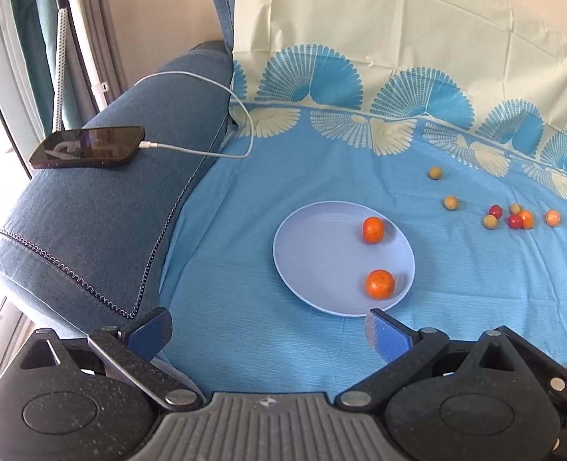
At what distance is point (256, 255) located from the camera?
16.28 inches

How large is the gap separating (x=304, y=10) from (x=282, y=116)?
275mm

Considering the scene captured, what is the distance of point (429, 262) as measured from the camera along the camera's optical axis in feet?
1.355

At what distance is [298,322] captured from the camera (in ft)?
1.143

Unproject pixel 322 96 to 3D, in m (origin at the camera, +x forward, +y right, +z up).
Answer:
(0.679, 0.098, 0.332)

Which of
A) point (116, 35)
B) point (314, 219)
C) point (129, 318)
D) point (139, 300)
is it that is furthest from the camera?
point (116, 35)

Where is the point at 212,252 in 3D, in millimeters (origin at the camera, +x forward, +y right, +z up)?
(414, -101, -31)

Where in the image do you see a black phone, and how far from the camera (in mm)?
(87, 148), 306 mm

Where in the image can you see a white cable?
(215, 82)

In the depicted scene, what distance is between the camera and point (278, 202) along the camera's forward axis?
48.7cm

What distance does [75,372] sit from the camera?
58 mm

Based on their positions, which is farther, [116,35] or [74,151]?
[116,35]

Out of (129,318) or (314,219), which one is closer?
(129,318)

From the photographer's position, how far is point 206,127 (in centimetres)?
51.3

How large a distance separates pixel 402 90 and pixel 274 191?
0.438m

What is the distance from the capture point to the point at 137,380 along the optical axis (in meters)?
0.063

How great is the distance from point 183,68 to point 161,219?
0.368m

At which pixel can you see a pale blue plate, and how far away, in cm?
(319, 252), 41.6 cm

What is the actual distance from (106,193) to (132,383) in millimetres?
290

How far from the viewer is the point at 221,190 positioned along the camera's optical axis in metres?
0.500
